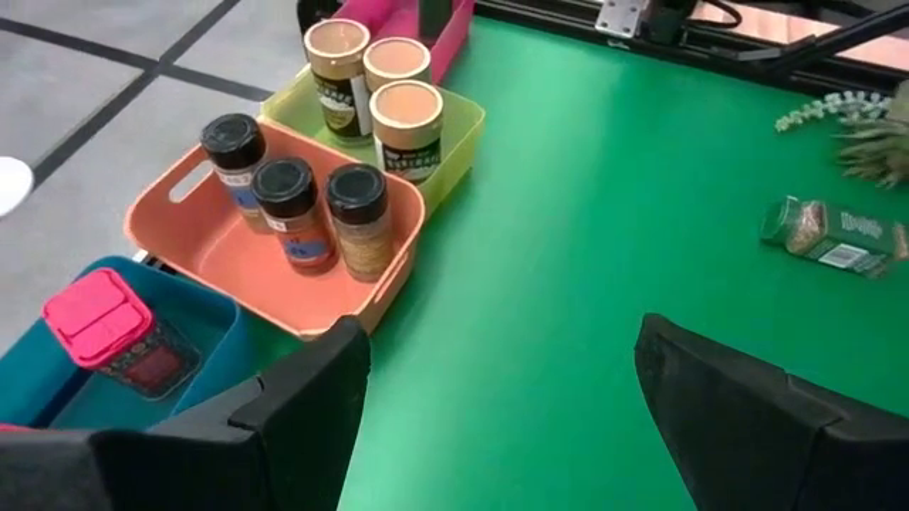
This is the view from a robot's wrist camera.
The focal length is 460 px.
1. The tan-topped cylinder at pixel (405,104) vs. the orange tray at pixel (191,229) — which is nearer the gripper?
tan-topped cylinder
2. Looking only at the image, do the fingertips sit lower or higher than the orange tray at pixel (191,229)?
lower
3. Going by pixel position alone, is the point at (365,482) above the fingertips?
no
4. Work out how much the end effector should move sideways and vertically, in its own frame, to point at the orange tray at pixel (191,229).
left: 24.5 cm; down: 5.6 cm
